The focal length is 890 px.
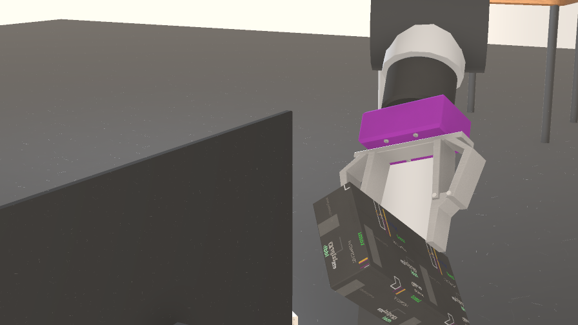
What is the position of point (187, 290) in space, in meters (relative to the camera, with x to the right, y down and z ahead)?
(-0.095, 0.120, 0.834)

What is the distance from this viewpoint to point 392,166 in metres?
1.061

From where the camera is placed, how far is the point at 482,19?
2.919 feet

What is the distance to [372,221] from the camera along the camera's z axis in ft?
2.574

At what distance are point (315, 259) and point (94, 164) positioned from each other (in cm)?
100.3

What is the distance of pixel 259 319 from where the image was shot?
0.966 metres

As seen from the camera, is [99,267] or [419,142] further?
[419,142]

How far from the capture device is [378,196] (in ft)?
2.920

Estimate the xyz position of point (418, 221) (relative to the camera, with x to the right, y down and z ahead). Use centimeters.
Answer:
(15.6, 7.1, 107.6)

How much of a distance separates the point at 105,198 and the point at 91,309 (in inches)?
3.53

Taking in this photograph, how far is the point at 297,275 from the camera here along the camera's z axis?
1.710 meters

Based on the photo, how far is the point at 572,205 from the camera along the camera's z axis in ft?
7.091

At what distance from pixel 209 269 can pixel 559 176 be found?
1764mm

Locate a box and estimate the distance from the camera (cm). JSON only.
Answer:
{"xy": [385, 262], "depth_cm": 75.9}

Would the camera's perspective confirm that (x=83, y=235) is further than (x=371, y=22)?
No

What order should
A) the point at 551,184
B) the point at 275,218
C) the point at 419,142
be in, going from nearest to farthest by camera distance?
the point at 419,142
the point at 275,218
the point at 551,184

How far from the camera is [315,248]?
185.7 centimetres

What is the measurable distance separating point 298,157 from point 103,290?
193.4 cm
